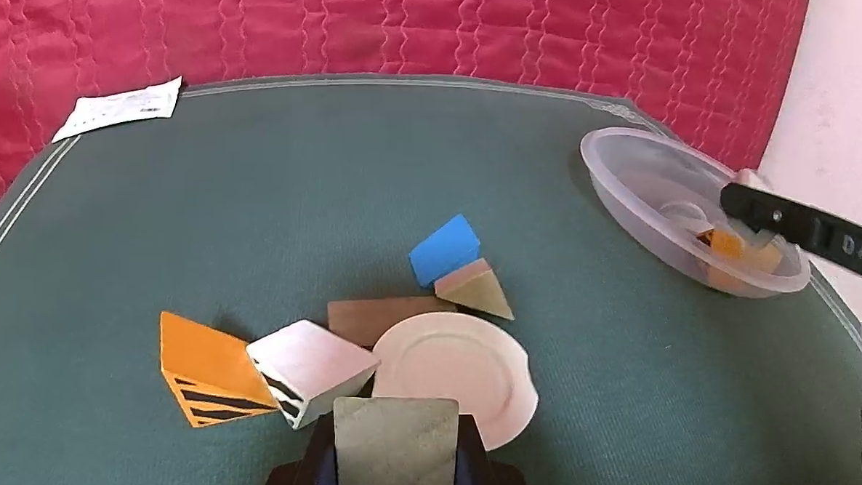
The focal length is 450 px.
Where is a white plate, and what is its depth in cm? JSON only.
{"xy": [456, 374], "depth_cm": 16.8}
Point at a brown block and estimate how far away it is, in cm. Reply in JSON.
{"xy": [376, 313], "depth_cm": 19.8}
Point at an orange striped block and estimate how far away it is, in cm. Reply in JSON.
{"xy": [201, 371], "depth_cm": 14.8}
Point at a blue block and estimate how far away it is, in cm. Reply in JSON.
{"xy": [445, 251], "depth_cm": 23.2}
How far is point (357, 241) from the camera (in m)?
0.256
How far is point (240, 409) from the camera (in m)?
0.163
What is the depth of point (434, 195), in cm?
30.0
